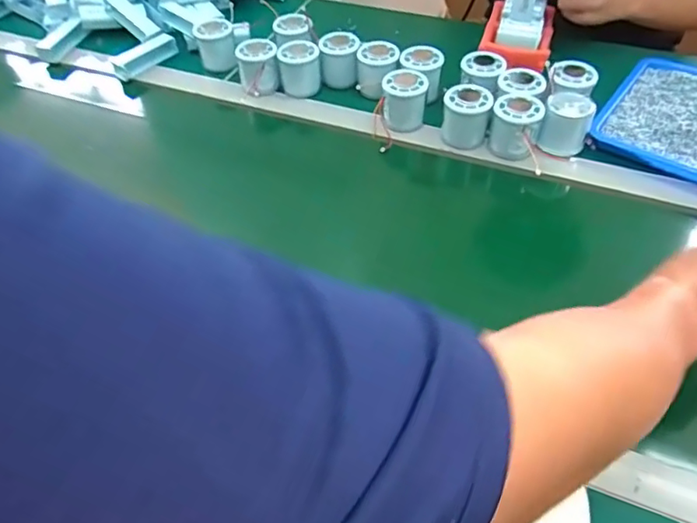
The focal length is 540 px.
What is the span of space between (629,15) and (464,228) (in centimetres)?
54.3

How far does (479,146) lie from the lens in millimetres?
674

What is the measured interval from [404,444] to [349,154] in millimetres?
990

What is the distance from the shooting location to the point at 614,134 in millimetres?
647

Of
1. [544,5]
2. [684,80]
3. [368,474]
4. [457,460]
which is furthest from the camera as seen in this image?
[544,5]

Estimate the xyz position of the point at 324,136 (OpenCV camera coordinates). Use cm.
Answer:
(-4.6, -24.3, 104.3)

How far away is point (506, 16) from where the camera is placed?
76.3 cm

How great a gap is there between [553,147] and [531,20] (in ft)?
0.70

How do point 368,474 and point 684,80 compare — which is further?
point 684,80

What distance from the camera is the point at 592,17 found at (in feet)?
2.52

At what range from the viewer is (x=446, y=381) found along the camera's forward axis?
13.6 cm

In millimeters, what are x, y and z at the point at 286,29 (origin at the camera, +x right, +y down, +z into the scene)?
(-91, -339, 785)

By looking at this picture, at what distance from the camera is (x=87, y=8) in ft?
2.90

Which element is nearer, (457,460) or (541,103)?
(457,460)

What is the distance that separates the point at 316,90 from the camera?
77.3 centimetres

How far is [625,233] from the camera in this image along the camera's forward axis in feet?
3.54

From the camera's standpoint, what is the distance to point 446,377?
0.447 feet

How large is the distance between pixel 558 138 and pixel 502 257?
58.8 cm

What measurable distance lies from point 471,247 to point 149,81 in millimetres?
748

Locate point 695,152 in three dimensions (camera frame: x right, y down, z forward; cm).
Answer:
(41.3, -13.0, 63.8)

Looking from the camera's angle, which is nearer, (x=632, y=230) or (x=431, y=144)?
(x=431, y=144)

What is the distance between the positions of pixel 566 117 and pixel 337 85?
1.049ft

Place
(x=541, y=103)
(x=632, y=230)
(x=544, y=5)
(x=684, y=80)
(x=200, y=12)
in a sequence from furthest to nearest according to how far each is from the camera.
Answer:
(x=632, y=230)
(x=200, y=12)
(x=544, y=5)
(x=684, y=80)
(x=541, y=103)
